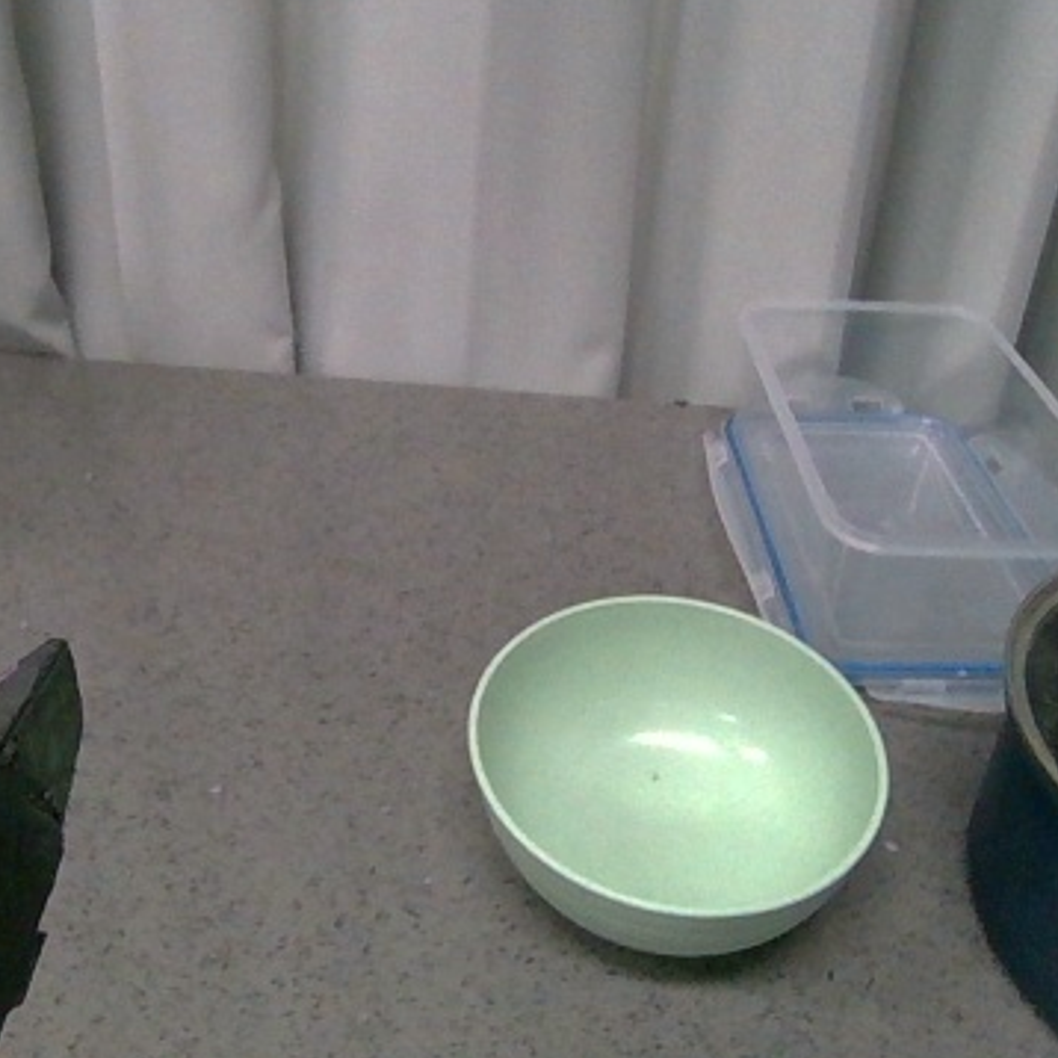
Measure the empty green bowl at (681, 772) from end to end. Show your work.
True span ≈ 13.4 cm
Edges: (517, 635), (824, 903)
Apparent span = √((824 − 517)² + (903 − 635)²) = 408 px
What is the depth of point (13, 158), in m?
0.644
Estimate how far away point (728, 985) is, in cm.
37.0
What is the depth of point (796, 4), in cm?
56.2
